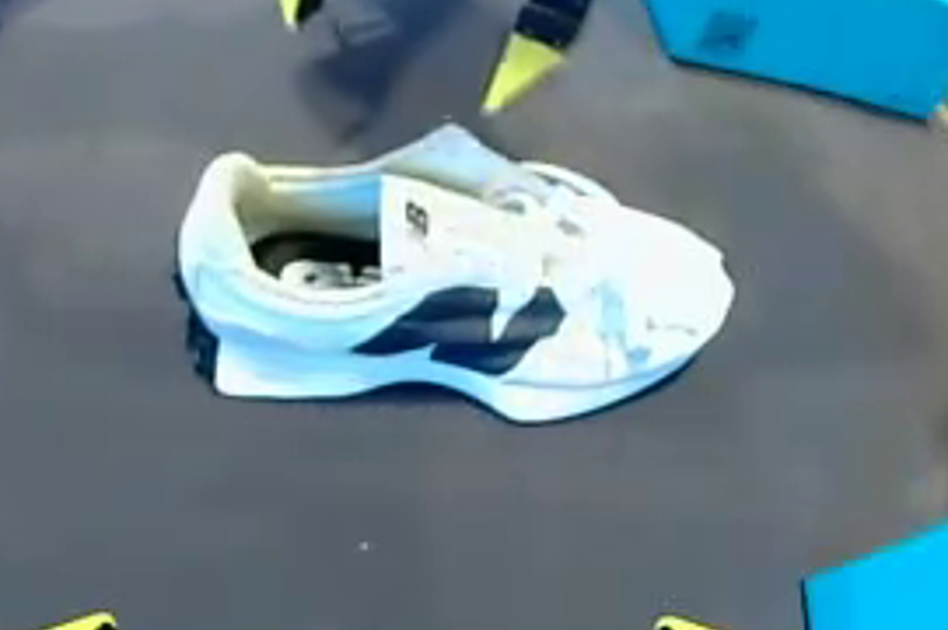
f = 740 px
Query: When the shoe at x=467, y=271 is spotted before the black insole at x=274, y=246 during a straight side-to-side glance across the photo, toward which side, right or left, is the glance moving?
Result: left
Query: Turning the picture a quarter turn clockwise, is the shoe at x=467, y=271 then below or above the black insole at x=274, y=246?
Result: below
